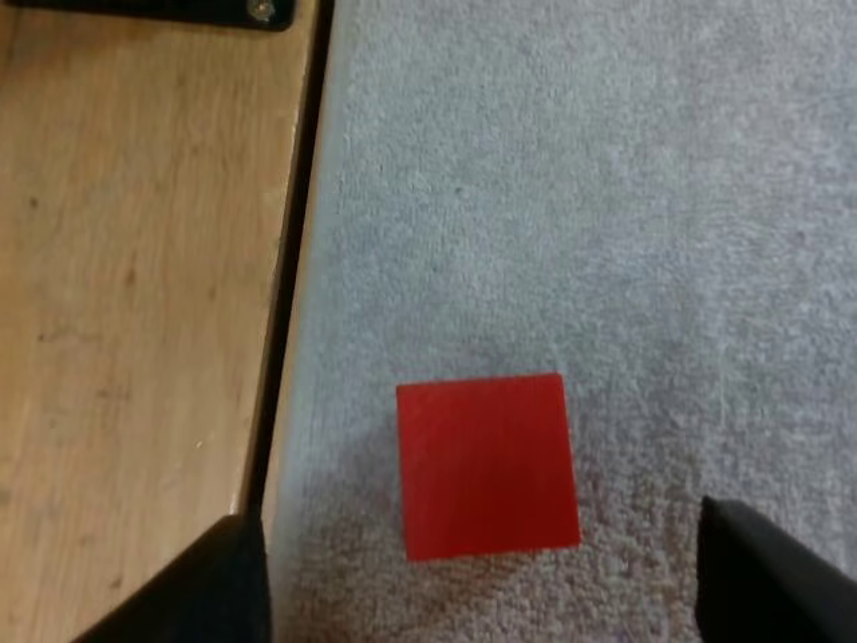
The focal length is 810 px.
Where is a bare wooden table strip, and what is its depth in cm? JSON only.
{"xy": [135, 268], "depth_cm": 23.5}
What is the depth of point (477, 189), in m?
0.243
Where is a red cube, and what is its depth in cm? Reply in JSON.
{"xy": [489, 462], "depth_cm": 18.5}
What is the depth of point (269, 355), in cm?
23.1
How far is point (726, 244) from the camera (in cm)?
24.1
